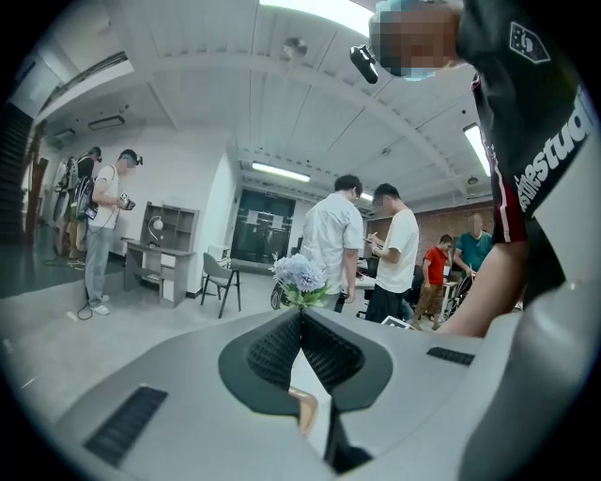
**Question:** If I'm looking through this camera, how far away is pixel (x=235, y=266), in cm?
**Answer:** Its depth is about 452.0 cm.

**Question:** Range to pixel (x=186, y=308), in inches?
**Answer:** Approximately 62.4 in.

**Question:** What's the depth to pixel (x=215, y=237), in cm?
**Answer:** About 270.2 cm.

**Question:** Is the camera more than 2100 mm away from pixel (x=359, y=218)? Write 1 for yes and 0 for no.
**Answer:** 0

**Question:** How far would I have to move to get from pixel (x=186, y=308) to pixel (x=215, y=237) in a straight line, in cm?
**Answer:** Roughly 153.5 cm.

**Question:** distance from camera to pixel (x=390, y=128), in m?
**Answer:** Depth: 1.719 m.

